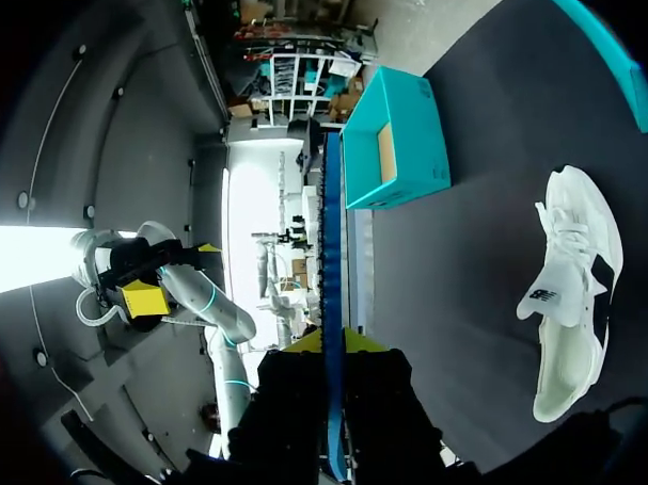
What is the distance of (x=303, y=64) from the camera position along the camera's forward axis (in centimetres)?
271.0

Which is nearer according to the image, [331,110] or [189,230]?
[331,110]

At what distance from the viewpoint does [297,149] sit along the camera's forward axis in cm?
450.5

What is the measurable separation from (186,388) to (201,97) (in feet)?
17.710

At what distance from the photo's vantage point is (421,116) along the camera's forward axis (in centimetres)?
40.3

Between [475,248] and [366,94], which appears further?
[366,94]

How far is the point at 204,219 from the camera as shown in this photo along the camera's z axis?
4.374 metres

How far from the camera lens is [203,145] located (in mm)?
4305

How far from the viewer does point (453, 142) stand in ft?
1.271

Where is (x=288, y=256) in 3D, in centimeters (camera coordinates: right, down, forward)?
(-71.9, 28.1, 454.5)

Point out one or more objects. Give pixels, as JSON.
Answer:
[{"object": "insole", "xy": [330, 251]}, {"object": "shoe", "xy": [570, 292]}]

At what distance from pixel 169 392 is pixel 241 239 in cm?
340.7

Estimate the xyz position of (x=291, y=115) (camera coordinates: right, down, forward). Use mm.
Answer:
(-682, -2594, 4042)

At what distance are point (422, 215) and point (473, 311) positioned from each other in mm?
280

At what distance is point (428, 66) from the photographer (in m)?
1.308

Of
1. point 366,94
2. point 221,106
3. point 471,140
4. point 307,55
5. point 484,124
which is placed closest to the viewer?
point 484,124

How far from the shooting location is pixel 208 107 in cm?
333.7

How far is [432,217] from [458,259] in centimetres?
13.1
